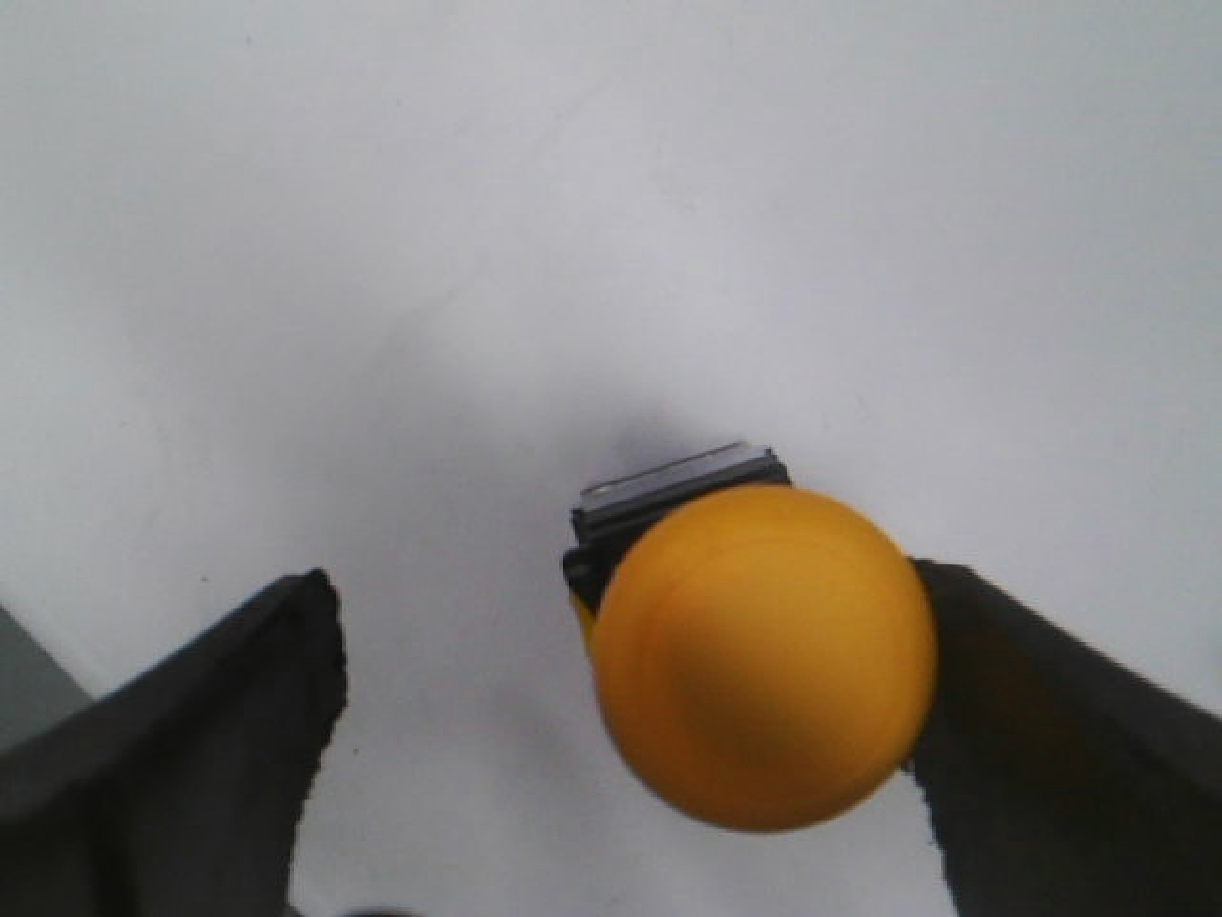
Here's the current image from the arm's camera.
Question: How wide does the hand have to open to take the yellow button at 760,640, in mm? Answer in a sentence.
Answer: The width of the yellow button at 760,640 is 38 millimeters.

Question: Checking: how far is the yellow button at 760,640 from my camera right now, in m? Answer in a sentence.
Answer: The distance between the lens and the yellow button at 760,640 is 0.102 meters.

